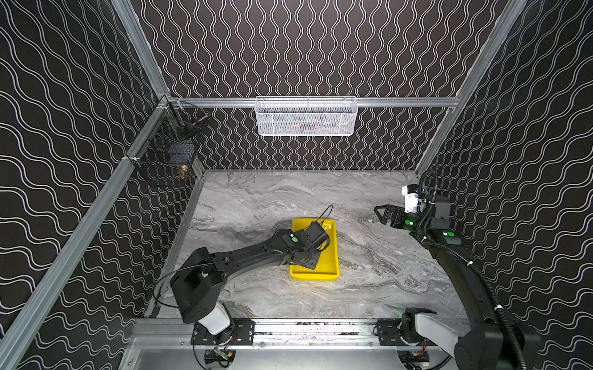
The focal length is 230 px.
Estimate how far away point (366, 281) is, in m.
0.871
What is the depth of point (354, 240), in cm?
97.9
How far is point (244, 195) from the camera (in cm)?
113.7
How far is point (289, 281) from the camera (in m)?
0.869
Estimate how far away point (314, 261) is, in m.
0.740
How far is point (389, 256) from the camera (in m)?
0.932
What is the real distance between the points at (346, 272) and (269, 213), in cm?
42.1
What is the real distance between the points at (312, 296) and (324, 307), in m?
0.056
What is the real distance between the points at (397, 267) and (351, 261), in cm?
17.7
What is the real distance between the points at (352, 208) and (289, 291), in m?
0.477
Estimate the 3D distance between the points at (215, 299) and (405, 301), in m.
0.684
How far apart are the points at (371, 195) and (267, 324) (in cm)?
72.9
